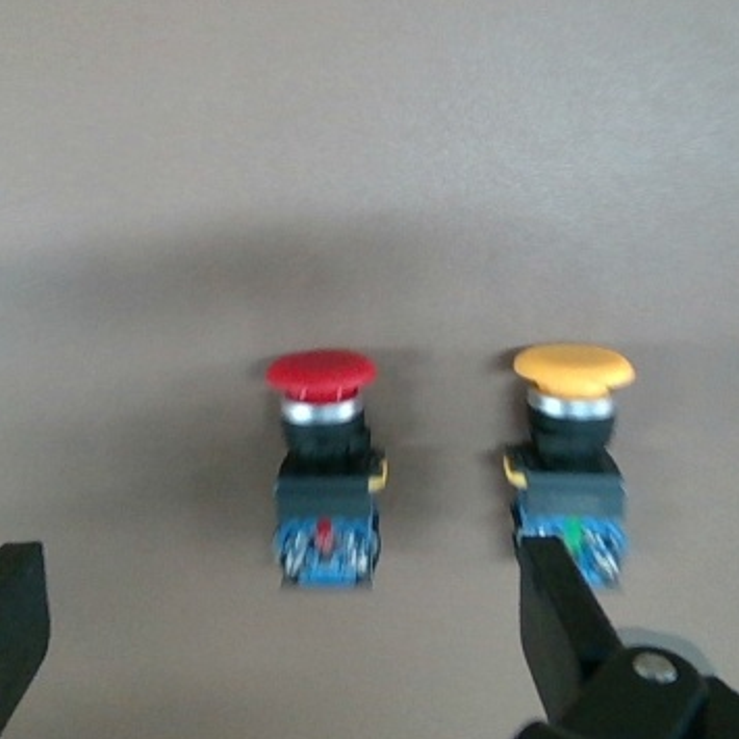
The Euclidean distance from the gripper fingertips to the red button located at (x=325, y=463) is 4.4 in.
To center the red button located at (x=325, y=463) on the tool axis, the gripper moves 0.3 in right and 0.9 in down.
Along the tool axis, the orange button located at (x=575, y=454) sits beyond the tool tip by 3.8 in.
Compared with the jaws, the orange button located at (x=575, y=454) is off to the right.
